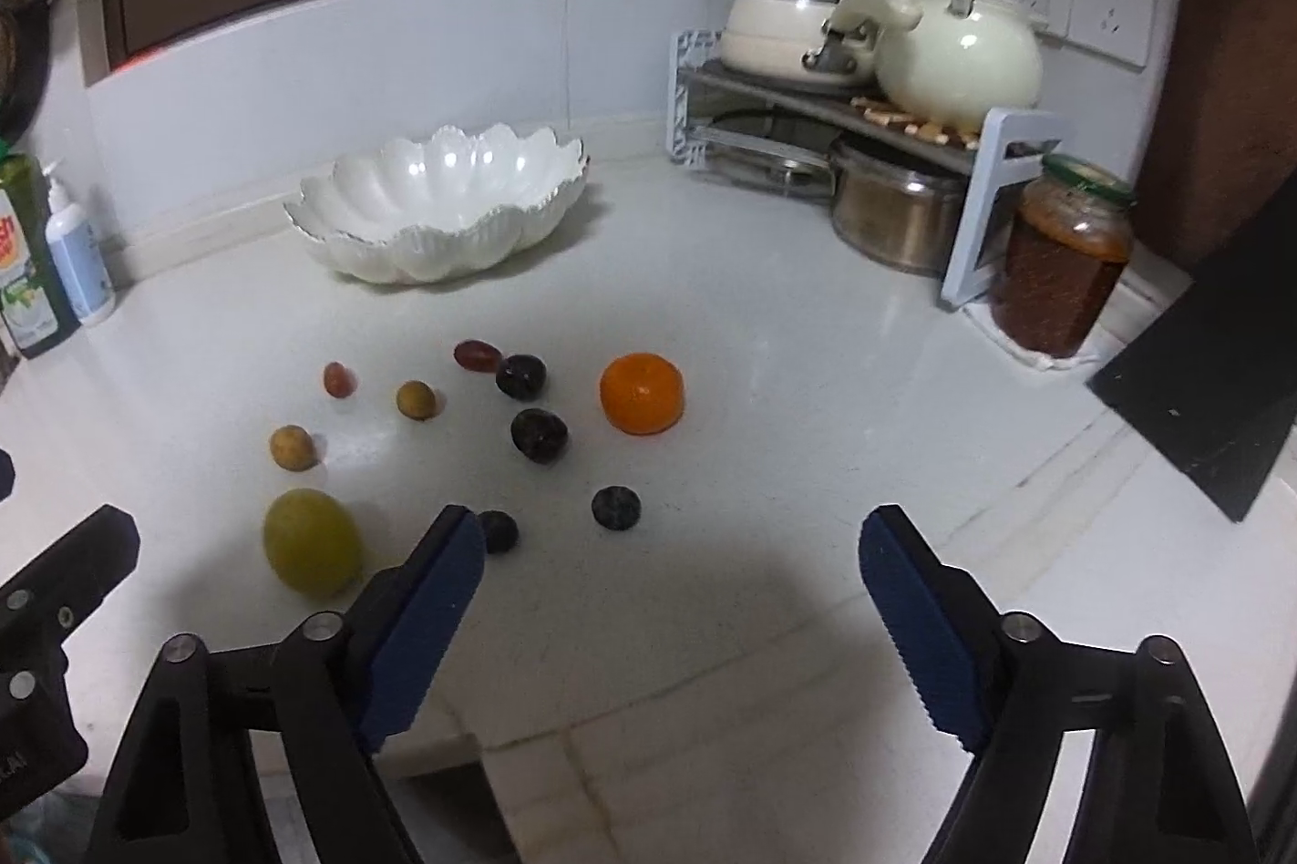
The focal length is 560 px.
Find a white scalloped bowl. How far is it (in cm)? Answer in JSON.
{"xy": [437, 210], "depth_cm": 52.2}
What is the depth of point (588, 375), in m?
0.338
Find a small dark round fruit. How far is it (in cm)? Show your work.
Position in the image: (539, 432)
Opposite edges: (519, 413), (560, 454)
Span in the image = √((560 - 519)² + (454 - 413)²) = 58 px
Actual span ≈ 3.0 cm
Depth = focal length · actual span / span in the image = 560 · 3.0 / 58 = 29.0 cm
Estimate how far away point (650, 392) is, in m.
0.284
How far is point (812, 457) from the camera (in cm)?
29.1
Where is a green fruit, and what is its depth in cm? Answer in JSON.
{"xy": [311, 539], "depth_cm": 18.8}
